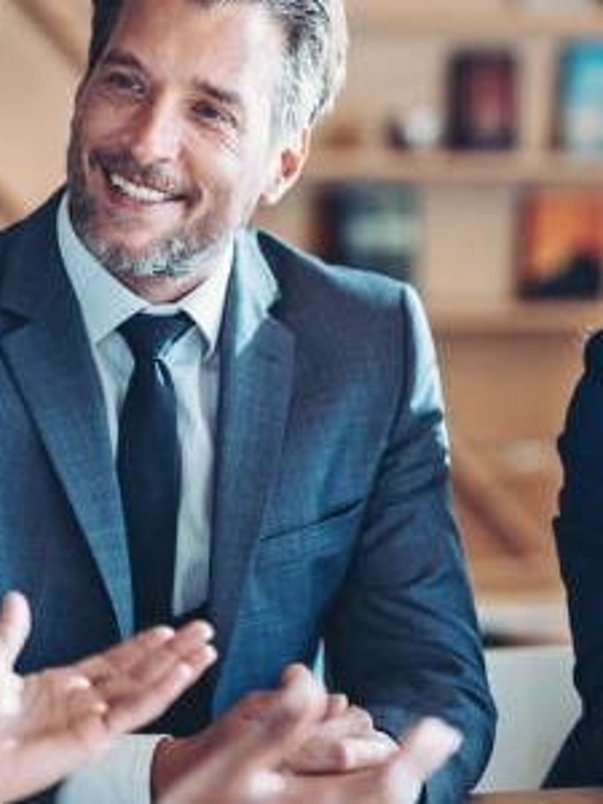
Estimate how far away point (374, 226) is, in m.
5.070
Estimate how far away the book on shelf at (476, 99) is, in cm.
509.8
